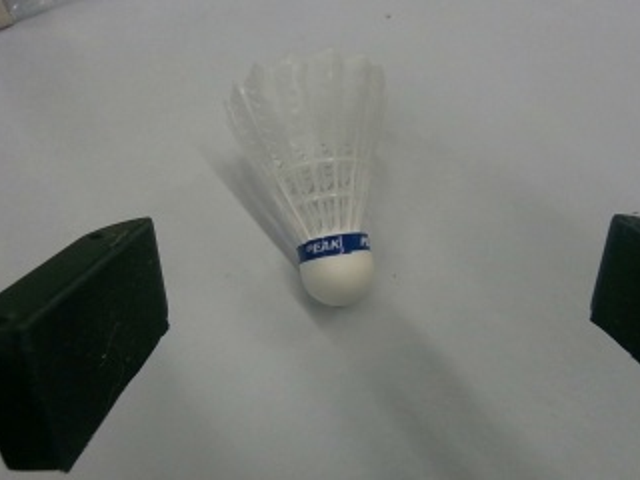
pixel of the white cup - No white cup in this image
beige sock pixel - Not in view
shuttlecock visible - 1
